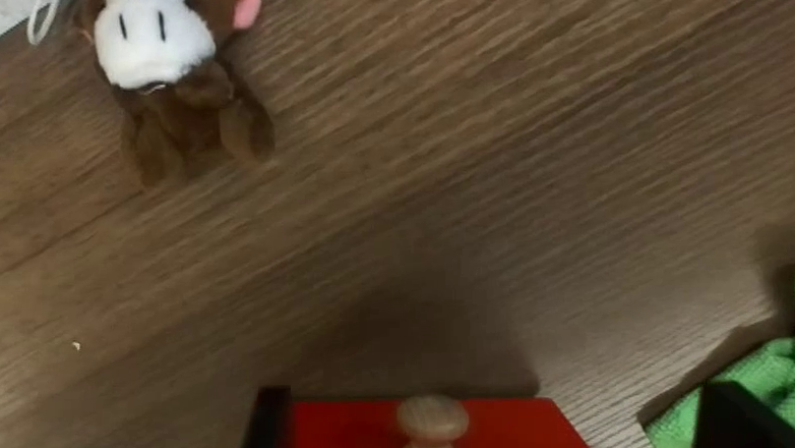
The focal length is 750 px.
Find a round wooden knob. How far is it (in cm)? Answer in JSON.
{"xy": [433, 417], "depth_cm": 23.3}
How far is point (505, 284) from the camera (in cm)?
27.3
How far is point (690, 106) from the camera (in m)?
0.253
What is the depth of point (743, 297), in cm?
28.3
